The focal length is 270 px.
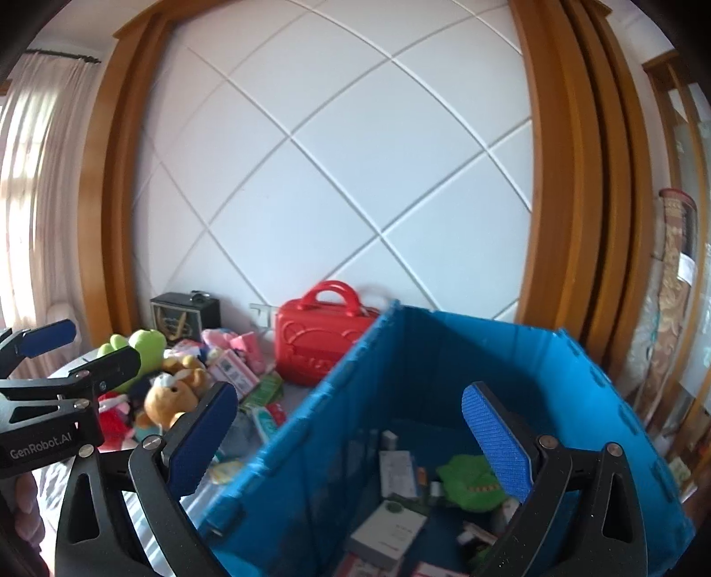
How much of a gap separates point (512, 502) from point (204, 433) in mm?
465

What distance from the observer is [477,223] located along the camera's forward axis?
2.275 ft

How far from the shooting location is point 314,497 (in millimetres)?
226

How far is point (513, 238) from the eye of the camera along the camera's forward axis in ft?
2.235

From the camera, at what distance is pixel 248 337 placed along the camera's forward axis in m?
0.723

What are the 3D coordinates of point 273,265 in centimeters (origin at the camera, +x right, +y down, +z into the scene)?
(-24.2, -11.7, 83.1)

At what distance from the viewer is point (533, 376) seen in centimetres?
50.1

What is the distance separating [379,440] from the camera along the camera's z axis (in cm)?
48.1

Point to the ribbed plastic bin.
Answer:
[399, 354]

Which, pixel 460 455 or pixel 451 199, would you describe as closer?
pixel 460 455

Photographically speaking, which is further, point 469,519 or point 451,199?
point 451,199

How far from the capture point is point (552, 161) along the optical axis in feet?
1.641

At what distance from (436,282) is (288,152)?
58.9 cm

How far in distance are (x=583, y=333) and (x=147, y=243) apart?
160.3 cm

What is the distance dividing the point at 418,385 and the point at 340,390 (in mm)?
379

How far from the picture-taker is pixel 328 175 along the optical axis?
2.392 feet

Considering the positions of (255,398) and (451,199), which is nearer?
(255,398)

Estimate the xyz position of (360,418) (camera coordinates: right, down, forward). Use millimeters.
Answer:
(13, 154, 344)
